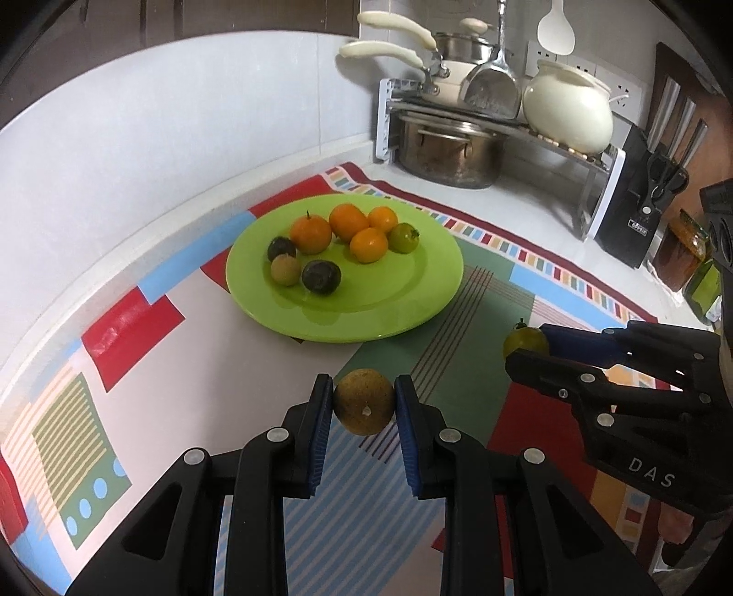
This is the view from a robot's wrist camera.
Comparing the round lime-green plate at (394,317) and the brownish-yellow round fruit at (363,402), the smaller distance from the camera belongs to the brownish-yellow round fruit.
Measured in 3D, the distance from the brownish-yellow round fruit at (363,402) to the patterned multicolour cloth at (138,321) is 23.8 cm.
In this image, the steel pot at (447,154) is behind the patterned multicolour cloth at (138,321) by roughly 17.4 cm.
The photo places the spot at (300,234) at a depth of 25.0 cm.
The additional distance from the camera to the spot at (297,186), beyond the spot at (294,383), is 16.7 cm.
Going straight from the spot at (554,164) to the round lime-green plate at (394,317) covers 55.0 cm.
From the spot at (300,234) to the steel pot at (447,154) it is 28.9 cm.
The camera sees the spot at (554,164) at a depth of 43.9 cm.
